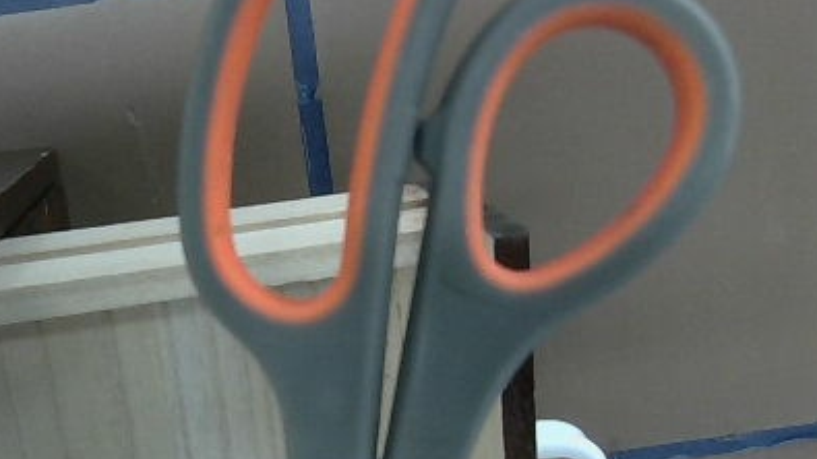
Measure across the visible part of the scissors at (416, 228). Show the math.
Physical span ≈ 6.4 cm
Endpoints: (197, 68), (551, 327)
Span in the image = sqrt((551 - 197)^2 + (327 - 68)^2) = 439 px
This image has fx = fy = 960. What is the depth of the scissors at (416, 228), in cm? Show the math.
Distance from the camera = focal length * physical span / span in the image = 960 * 6.4 / 439 = 14.0 cm
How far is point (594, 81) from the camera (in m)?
0.402
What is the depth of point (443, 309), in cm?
13.9
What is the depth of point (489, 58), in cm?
13.3
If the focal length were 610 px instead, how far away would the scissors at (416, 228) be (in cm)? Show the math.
Distance from the camera = focal length * physical span / span in the image = 610 * 6.4 / 439 = 8.9 cm
